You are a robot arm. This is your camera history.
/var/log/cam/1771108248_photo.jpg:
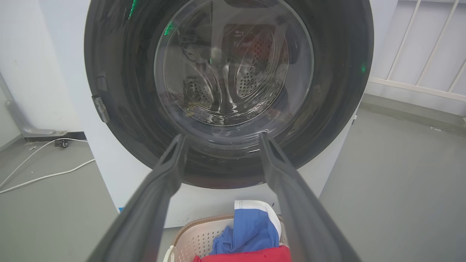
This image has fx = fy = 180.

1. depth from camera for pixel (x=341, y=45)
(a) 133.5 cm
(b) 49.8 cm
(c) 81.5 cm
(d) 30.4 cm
d
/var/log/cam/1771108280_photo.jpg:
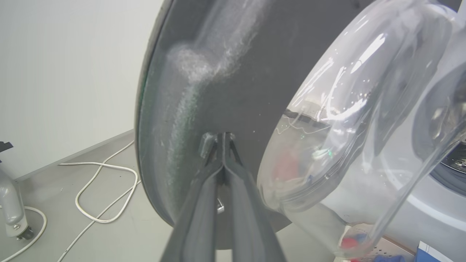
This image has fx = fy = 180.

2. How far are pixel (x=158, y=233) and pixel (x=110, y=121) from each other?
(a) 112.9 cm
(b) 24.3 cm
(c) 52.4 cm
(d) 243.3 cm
c
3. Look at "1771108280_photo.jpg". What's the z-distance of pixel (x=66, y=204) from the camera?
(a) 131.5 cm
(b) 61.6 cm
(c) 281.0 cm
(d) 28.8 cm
b
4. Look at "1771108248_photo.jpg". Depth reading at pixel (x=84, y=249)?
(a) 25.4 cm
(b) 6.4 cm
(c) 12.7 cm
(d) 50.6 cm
d
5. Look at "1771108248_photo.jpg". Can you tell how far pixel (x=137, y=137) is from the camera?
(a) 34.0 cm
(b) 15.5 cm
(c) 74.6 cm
a
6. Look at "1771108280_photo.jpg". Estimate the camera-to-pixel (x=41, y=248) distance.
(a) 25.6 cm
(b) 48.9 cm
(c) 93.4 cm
b
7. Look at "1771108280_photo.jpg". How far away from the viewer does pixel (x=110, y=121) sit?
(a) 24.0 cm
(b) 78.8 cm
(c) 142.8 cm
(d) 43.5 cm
b
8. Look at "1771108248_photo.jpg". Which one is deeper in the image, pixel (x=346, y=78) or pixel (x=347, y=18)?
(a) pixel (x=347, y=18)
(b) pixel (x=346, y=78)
b
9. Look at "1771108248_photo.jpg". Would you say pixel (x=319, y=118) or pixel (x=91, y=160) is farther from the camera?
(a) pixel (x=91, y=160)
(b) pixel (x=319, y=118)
a
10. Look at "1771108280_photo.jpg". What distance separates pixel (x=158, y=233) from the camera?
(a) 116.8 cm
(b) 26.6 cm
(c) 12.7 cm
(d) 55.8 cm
d
